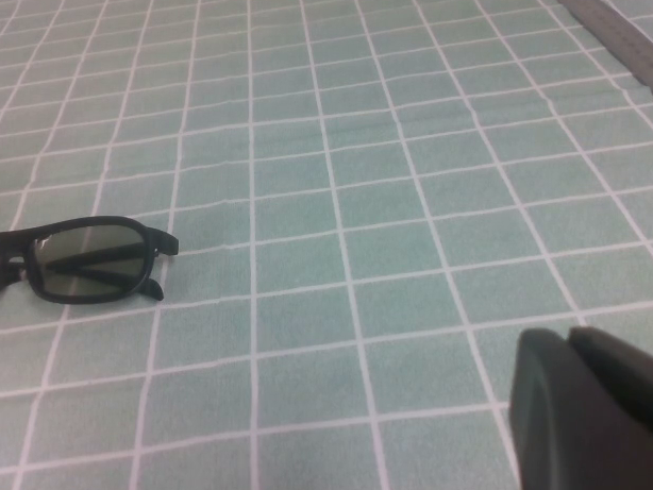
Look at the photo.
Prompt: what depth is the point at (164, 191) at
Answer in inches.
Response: I'd estimate 16 inches.

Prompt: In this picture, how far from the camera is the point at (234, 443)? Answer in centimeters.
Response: I'd estimate 27 centimeters.

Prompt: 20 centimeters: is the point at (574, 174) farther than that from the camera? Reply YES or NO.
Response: YES

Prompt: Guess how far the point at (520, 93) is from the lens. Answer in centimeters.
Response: I'd say 46 centimeters.

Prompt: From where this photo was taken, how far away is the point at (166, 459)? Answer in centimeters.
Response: It's roughly 26 centimeters from the lens.

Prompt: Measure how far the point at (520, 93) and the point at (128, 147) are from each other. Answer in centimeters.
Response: About 28 centimeters, straight-line.

